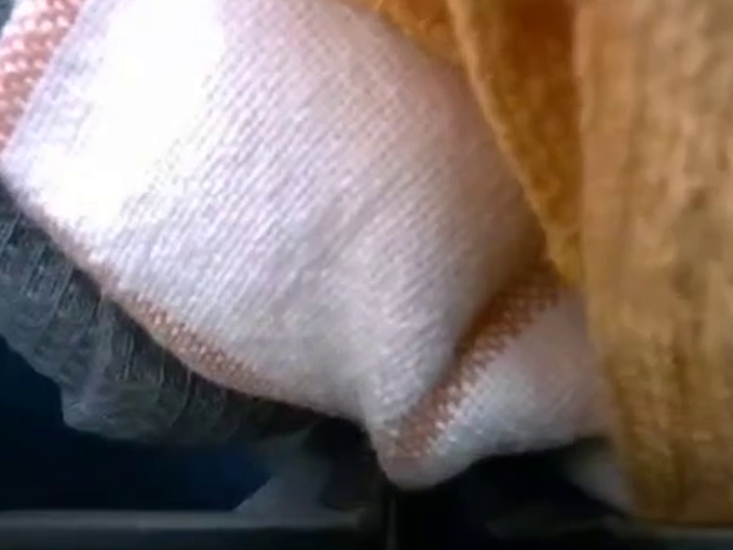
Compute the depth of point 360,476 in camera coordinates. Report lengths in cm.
6

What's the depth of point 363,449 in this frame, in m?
0.07

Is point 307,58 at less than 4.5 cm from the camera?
No.

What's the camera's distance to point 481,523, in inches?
2

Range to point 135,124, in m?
0.06

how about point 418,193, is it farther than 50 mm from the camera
Yes.

